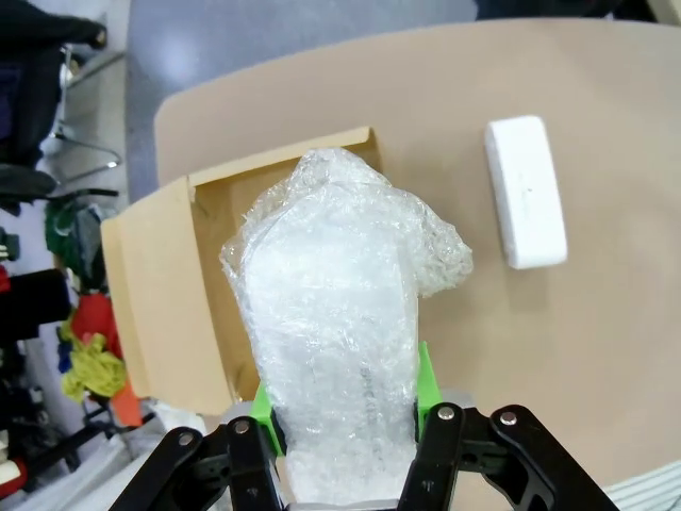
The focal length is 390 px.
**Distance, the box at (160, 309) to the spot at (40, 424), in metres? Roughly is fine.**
2.27 metres.

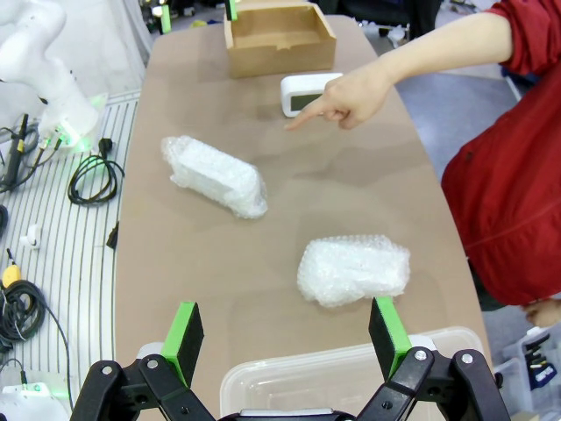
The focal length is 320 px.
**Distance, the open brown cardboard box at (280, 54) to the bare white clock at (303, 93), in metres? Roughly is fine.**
0.15 metres.

